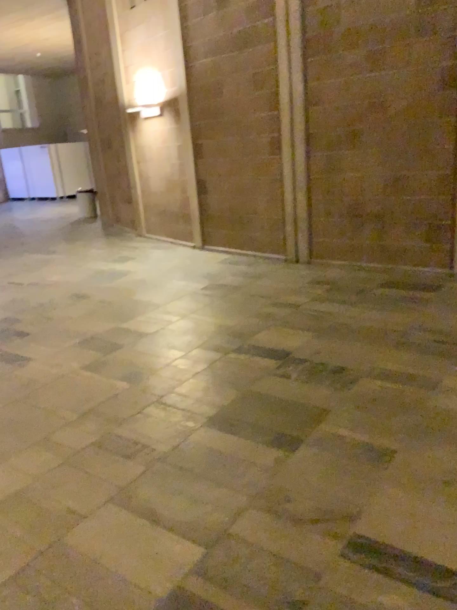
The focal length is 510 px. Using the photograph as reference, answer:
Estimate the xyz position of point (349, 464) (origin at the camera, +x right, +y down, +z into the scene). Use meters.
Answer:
(0.59, 0.80, 2.44)

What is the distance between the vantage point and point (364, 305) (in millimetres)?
4574

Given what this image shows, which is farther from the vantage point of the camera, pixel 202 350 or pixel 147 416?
pixel 202 350

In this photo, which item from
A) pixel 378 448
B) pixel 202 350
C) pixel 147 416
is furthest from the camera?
pixel 202 350

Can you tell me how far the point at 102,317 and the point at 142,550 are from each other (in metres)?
3.07

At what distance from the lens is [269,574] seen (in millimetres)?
1880

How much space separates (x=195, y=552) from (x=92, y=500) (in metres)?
0.61

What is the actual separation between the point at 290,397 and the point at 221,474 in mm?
805

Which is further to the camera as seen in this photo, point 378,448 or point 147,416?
point 147,416

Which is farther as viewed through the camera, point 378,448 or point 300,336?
point 300,336

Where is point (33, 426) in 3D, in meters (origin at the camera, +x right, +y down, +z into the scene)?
(-1.17, 0.77, 3.06)

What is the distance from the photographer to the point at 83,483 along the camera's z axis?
2.48m

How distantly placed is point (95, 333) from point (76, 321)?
44 cm

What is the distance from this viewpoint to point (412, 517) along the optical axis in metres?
2.08

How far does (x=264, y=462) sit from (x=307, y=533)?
522 millimetres

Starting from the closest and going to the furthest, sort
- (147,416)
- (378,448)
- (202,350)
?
(378,448) → (147,416) → (202,350)

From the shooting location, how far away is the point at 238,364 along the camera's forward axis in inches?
143

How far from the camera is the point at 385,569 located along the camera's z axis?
72.8 inches

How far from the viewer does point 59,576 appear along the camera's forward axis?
1.95 metres

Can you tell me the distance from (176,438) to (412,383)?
148cm

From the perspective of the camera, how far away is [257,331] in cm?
421

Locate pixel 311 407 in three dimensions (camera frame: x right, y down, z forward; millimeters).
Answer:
(497, 642, 2986)

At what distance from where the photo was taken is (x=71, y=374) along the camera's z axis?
12.2 ft
